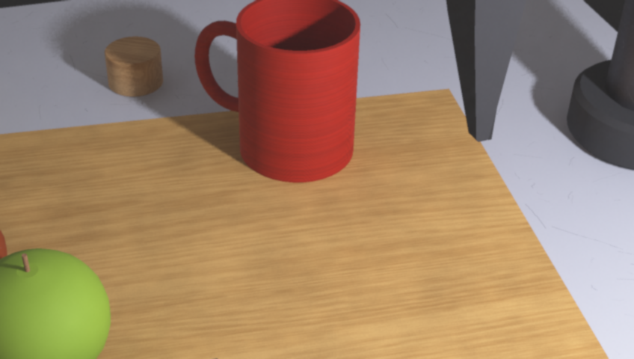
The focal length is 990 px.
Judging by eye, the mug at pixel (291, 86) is 61 centimeters from the camera.
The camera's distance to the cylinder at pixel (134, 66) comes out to 72 centimeters.
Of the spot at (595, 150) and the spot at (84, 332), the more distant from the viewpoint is the spot at (595, 150).
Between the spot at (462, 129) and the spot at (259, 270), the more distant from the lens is the spot at (462, 129).
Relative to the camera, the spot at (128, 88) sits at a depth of 73 centimeters.
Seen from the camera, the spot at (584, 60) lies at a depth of 79 centimeters.
